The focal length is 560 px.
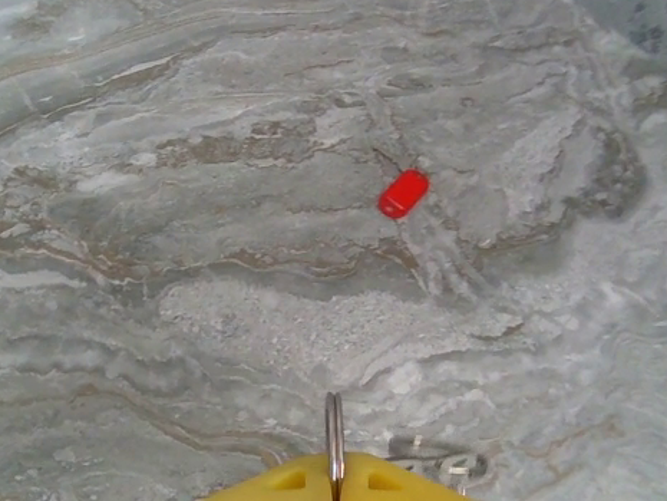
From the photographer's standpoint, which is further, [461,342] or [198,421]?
[461,342]

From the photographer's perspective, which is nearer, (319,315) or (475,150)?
(319,315)

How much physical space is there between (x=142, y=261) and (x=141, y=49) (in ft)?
0.653

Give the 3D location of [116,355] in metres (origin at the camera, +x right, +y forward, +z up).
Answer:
(-0.119, 0.304, -0.057)

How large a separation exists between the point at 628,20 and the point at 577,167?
0.311 meters

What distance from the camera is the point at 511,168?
44.5 cm

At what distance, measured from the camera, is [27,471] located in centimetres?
26.3

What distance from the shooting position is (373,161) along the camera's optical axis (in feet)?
1.387

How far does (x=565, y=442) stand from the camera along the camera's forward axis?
0.323 meters

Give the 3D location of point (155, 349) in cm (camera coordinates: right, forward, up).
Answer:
(-9.9, 31.0, -5.5)

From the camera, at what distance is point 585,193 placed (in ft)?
1.460

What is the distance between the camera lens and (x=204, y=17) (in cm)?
48.2

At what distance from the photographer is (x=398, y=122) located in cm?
45.2

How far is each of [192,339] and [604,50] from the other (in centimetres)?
49.4

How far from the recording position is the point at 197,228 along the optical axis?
36.1 centimetres

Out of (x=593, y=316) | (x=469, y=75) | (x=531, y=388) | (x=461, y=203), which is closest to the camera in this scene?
(x=531, y=388)

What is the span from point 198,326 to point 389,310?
117 mm

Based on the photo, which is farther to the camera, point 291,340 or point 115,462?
point 291,340

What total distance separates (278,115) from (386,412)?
237 millimetres

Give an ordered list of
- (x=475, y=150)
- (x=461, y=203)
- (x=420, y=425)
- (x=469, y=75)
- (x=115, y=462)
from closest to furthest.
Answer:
(x=115, y=462) → (x=420, y=425) → (x=461, y=203) → (x=475, y=150) → (x=469, y=75)

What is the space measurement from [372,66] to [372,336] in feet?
0.830

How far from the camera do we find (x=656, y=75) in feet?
1.828

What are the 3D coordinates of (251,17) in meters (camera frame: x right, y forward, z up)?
(-0.071, 0.494, 0.201)
